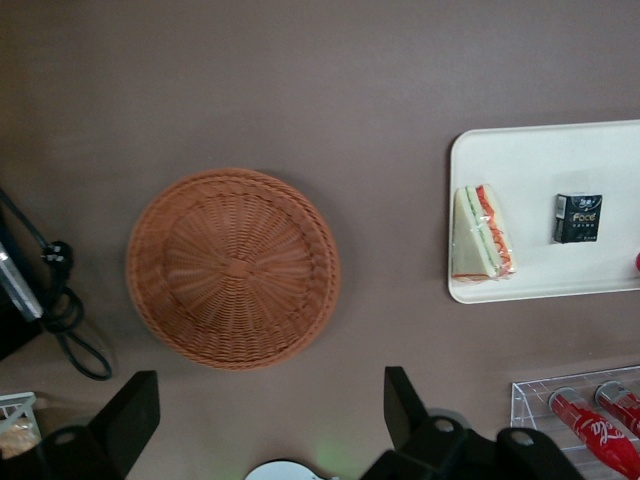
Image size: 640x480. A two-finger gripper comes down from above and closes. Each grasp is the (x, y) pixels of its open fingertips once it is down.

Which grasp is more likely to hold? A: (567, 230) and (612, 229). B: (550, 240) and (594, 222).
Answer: B

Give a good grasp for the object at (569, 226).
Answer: [[568, 245], [580, 187]]

